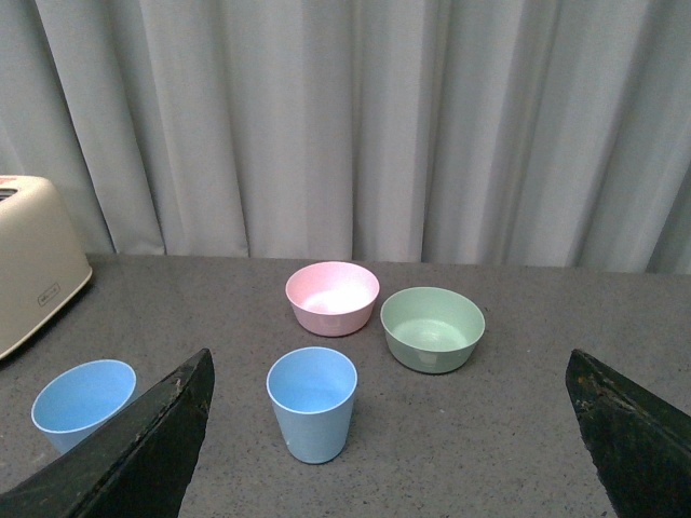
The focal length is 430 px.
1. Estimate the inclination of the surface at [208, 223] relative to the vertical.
8°
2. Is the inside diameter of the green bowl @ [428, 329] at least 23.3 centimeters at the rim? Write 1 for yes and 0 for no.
0
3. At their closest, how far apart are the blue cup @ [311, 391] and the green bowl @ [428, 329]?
8.7 centimeters
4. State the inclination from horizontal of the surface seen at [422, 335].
5°
